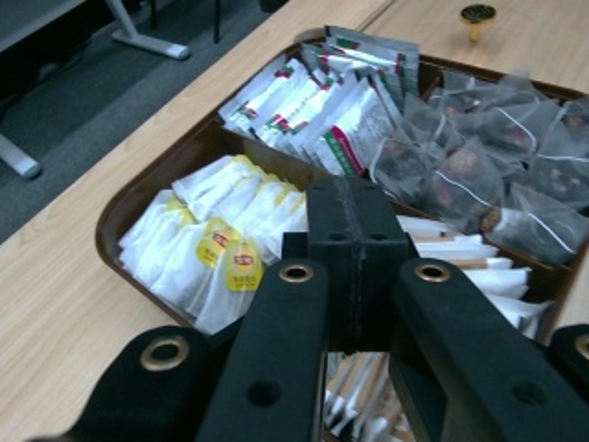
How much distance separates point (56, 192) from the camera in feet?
4.752

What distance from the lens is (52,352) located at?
0.279 m

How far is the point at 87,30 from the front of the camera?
2.021m

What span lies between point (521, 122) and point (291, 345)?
23.1 cm

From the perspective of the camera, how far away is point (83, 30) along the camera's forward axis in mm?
2007

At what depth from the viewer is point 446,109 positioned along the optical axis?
264 millimetres

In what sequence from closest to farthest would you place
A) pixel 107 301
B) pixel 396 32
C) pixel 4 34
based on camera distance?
1. pixel 107 301
2. pixel 396 32
3. pixel 4 34

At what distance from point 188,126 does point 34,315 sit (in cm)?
21.2

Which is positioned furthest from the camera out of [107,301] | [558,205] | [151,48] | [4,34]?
[151,48]

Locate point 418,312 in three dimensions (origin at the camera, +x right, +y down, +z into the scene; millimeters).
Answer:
(22, 16, 69)

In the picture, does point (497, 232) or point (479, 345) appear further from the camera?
point (497, 232)

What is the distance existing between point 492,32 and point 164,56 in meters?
1.775

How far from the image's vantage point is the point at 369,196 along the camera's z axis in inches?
4.73

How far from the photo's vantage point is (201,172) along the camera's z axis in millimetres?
300

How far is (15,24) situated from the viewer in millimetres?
1683

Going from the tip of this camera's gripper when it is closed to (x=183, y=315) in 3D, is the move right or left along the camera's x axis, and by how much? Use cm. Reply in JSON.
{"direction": "left", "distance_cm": 7.2}

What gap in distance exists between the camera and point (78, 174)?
4.889 ft

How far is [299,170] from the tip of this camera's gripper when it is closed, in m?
0.171

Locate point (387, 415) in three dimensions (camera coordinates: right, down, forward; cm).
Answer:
(4.0, 8.3, 16.8)

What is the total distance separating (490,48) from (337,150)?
243 millimetres

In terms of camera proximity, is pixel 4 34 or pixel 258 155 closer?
pixel 258 155

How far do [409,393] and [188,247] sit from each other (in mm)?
187

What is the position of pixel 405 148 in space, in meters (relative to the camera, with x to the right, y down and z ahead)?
(0.066, -0.043, 0.234)

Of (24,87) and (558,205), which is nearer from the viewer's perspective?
(558,205)

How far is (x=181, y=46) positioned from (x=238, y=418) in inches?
79.55

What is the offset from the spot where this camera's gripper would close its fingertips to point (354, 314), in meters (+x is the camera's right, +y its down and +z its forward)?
(0.003, 0.026, -0.017)

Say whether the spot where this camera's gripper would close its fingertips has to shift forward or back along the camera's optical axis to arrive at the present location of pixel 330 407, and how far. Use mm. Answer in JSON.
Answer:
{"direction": "forward", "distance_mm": 66}
